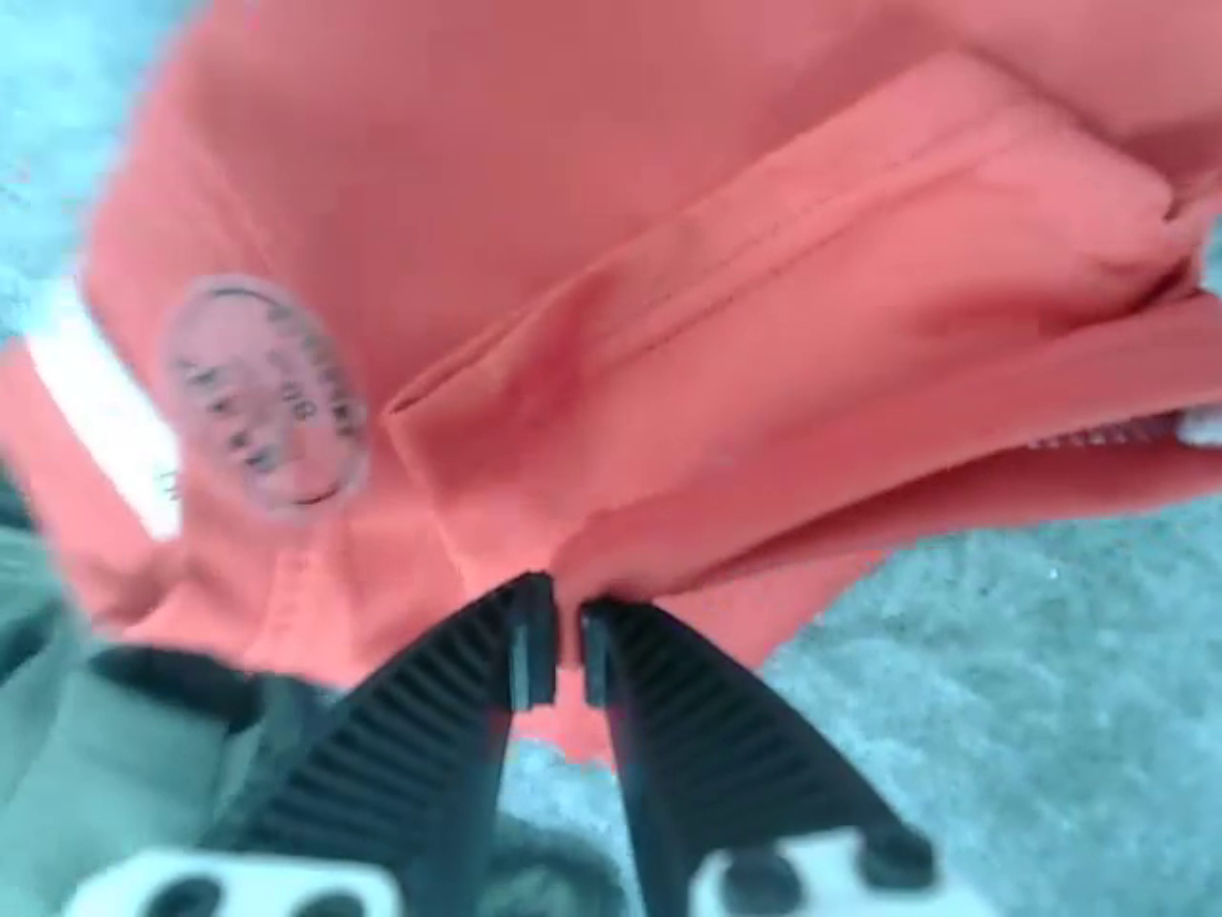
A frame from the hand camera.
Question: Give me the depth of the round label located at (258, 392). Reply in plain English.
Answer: In this image, the depth of the round label located at (258, 392) is roughly 0.128 m.

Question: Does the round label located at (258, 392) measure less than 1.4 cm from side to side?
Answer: no

